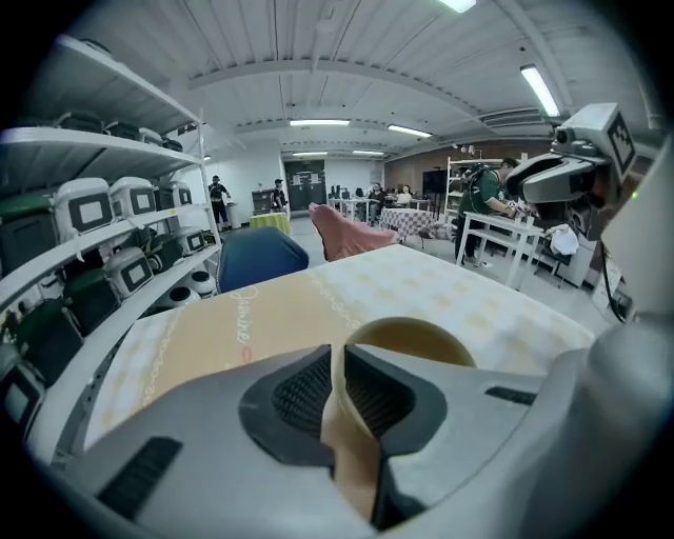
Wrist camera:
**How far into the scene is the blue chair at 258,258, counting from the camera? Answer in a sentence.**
That's 27.3 in.

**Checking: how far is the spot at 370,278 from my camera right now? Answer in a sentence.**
Its depth is about 13.6 in.

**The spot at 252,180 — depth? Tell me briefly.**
Around 160.9 in.

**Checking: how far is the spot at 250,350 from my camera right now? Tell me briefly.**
Close to 7.4 in.

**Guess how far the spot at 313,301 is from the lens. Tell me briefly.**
Roughly 11.2 in.

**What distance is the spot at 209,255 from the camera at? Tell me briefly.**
Around 47.2 in.

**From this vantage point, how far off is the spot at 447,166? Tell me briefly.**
Depth: 143.3 in.

